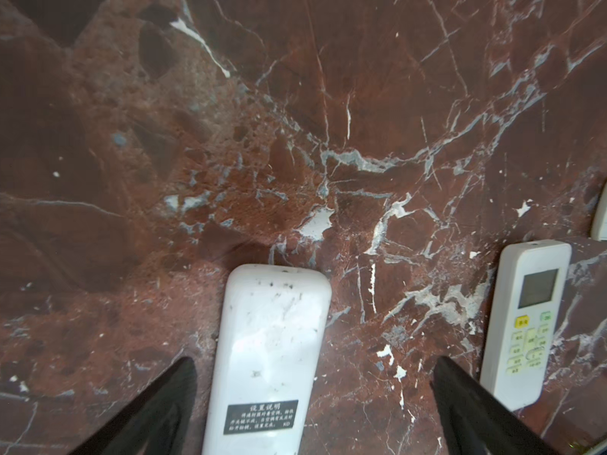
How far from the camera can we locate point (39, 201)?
0.356 ft

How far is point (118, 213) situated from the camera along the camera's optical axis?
0.382ft

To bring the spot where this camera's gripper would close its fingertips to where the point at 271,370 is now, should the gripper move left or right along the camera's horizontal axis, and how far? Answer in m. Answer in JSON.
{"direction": "left", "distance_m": 0.020}

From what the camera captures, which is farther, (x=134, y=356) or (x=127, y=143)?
(x=134, y=356)

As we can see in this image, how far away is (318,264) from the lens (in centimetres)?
14.7

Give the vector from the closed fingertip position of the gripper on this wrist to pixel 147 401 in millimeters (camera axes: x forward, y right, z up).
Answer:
(-19, -48, 4)

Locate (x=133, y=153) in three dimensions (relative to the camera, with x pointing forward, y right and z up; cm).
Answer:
(11.3, -7.2, 2.9)

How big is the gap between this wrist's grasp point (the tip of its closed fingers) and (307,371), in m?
0.052

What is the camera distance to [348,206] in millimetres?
143

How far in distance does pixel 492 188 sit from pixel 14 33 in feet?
0.802

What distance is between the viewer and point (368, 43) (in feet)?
0.414

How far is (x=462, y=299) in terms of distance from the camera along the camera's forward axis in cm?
18.2

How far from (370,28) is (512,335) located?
0.212 meters

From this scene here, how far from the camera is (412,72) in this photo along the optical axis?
135 millimetres

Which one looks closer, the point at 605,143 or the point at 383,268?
the point at 383,268

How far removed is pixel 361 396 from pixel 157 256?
0.511 ft

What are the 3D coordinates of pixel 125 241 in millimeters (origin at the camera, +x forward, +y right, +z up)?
(119, -80, -6)

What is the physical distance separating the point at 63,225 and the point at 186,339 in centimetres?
7.3

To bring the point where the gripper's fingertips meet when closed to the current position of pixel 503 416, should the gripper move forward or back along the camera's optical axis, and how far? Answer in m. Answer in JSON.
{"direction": "back", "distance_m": 0.028}

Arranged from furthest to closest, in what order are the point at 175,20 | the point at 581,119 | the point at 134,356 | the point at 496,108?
the point at 581,119
the point at 496,108
the point at 134,356
the point at 175,20

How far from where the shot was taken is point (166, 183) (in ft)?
0.388

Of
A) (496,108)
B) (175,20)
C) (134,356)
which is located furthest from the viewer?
(496,108)

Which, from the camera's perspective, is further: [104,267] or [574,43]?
[574,43]

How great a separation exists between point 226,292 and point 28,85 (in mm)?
105

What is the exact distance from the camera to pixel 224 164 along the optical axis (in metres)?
0.122

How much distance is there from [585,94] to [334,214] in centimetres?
20.0

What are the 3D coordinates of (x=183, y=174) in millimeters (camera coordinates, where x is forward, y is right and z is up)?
(119, -54, 22)
